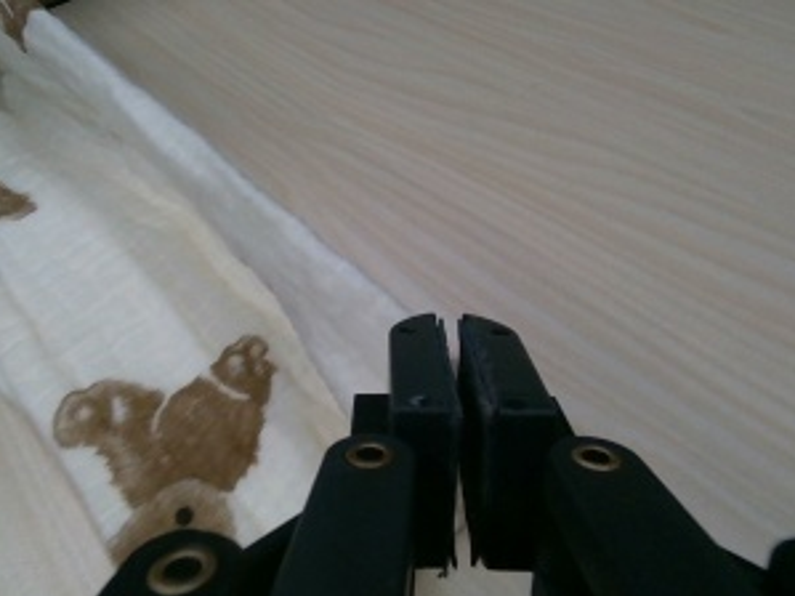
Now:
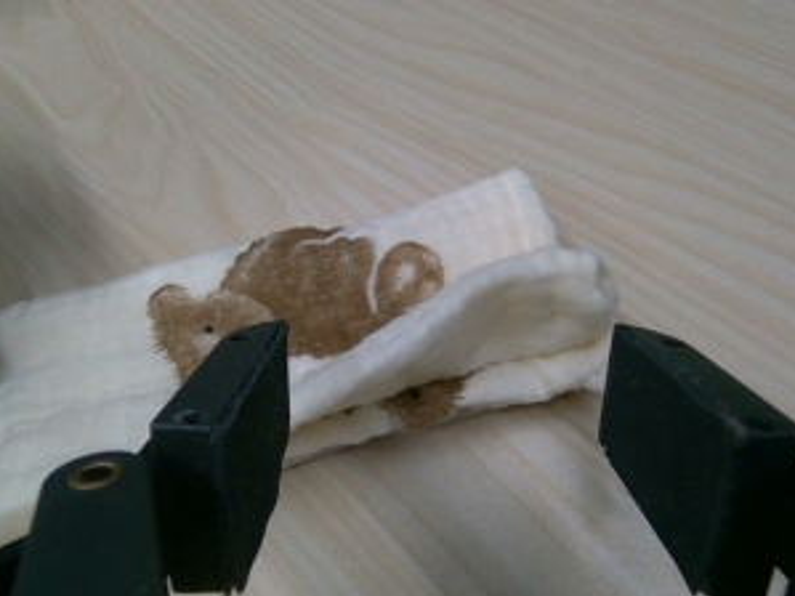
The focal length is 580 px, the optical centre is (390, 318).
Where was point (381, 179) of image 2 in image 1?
[363, 168]
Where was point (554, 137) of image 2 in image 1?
[504, 134]
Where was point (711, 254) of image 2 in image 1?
[625, 217]
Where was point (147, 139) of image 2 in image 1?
hidden
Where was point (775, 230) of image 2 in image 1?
[676, 199]
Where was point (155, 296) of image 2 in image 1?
moved
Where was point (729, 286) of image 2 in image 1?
[638, 239]
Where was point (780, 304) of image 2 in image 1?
[676, 252]
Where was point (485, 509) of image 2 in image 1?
hidden
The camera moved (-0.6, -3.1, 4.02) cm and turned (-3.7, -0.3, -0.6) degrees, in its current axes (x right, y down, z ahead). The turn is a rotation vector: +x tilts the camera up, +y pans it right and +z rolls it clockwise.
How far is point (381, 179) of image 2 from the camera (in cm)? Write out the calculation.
Match in image 1: (363, 168)
Lens distortion: small
With the camera's turn undone = (363, 168) rotated by (3.7, 0.3, 0.6) degrees = (367, 127)
Parallax in y = 127 − 179 = -52 px
Pixels from centre = 127 − 318 = -191 px
Depth = (focal length × move down − pixels from centre × move ahead) ÷ parallax = (580 × (-3.1) − (-191) × 4.02) ÷ (-52) = (-1798 − (-767.82)) ÷ (-52) = -1030.18 ÷ (-52) = 19.8 cm
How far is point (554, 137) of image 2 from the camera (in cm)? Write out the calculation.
Match in image 1: (504, 134)
Lens distortion: small
With the camera's turn undone = (504, 134) rotated by (3.7, 0.3, 0.6) degrees = (512, 93)
Parallax in y = 93 − 137 = -44 px
Pixels from centre = 93 − 318 = -225 px
Depth = (focal length × move down − pixels from centre × move ahead) ÷ parallax = (580 × (-3.1) − (-225) × 4.02) ÷ (-44) = (-1798 − (-904.5)) ÷ (-44) = -893.5 ÷ (-44) = 20.3 cm
